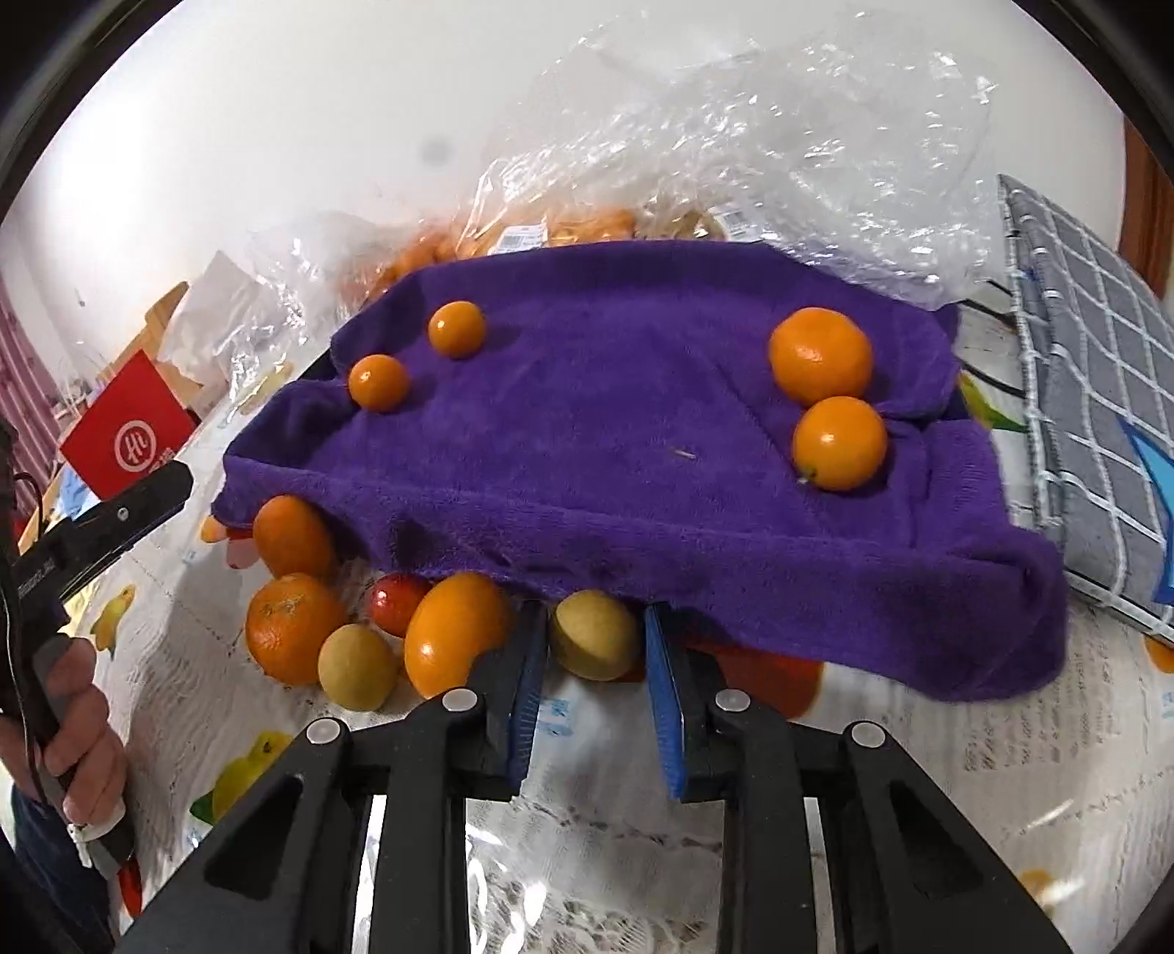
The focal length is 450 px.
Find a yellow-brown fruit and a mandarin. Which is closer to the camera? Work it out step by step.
Yellow-brown fruit: pixel (595, 635), depth ≈ 11.0 cm
Mandarin: pixel (820, 354), depth ≈ 14.7 cm
Depths: 11.0 < 14.7
Closer to the camera: yellow-brown fruit
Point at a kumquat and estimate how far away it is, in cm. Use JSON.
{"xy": [457, 329], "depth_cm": 23.1}
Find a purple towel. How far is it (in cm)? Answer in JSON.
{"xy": [624, 441], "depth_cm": 17.6}
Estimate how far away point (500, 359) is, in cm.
23.7
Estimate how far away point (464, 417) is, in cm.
20.8
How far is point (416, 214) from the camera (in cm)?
42.9
